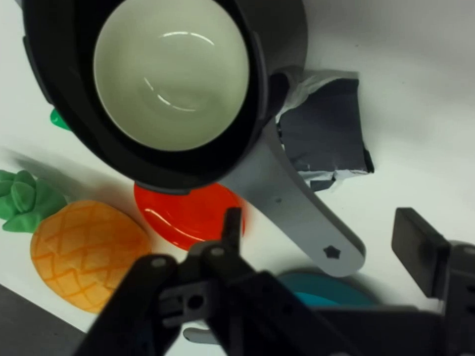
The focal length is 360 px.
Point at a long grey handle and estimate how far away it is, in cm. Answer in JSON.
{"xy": [265, 181], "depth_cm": 15.6}
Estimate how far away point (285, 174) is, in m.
0.151
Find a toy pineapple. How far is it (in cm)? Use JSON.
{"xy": [89, 241], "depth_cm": 28.4}
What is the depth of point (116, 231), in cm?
29.8
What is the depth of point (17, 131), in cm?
33.2
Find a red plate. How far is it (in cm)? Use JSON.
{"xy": [184, 216], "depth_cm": 29.6}
